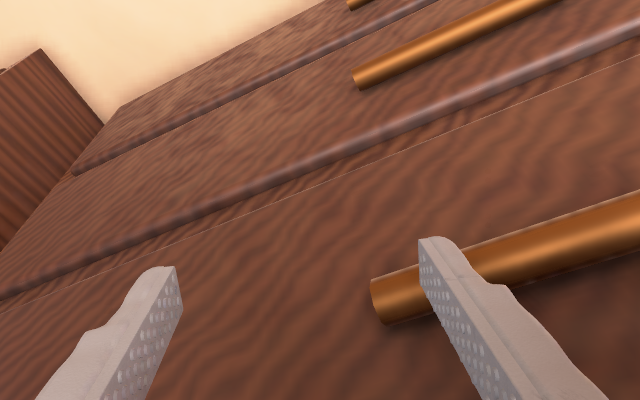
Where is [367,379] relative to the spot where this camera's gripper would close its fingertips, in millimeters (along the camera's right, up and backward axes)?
(27, -50, -39)

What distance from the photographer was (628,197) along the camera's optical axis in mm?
189

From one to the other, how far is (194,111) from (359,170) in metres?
0.383

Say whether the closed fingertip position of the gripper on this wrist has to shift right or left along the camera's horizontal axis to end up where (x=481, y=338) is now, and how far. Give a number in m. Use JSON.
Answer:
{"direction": "right", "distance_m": 0.043}

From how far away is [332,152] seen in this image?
0.383m

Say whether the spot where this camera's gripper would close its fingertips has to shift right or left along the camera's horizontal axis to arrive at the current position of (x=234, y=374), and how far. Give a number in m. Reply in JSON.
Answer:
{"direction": "left", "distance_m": 0.035}

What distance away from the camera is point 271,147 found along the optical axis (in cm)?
43.2

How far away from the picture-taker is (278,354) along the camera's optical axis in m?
0.239

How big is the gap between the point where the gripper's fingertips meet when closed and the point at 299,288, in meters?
0.106

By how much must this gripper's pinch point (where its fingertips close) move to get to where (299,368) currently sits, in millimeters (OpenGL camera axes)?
(-3, -53, -60)

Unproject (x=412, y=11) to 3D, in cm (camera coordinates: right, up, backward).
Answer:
(10.7, 21.9, -57.0)

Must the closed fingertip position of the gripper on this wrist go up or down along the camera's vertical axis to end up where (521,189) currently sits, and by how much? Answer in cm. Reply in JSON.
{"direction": "up", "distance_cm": 3.1}

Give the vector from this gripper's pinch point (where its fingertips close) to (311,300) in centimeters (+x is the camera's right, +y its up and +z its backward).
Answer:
(0.2, -2.8, -9.2)

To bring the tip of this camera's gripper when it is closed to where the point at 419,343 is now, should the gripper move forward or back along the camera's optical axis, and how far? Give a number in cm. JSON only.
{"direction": "forward", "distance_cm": 4.0}

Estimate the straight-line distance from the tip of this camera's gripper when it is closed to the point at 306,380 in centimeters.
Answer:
7.7

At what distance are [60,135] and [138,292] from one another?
0.824m

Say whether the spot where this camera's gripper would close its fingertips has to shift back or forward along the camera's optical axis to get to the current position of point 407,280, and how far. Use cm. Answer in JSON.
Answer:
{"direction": "forward", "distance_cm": 4.2}

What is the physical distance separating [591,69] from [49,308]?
438 millimetres

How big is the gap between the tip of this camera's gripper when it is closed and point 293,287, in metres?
0.109

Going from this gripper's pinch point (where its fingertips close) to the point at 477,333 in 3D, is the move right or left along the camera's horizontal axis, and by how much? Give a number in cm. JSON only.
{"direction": "right", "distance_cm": 4.2}
